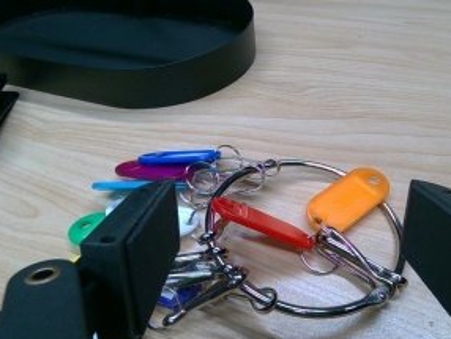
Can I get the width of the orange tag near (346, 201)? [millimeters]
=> 21 mm
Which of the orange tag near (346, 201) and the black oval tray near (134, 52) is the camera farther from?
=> The black oval tray
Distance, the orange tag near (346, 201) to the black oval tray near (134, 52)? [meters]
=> 0.238 m
